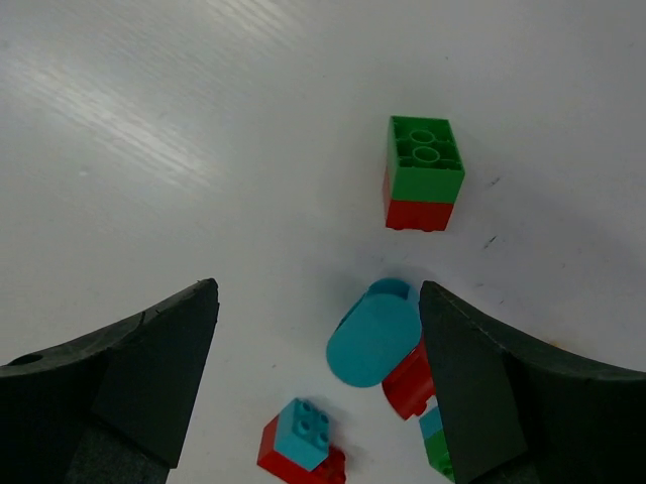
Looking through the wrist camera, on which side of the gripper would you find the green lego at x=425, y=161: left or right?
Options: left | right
right
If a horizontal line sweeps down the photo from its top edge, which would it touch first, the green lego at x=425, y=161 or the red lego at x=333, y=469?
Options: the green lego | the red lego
the green lego
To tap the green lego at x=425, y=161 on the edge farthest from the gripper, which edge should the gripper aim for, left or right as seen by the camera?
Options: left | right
right
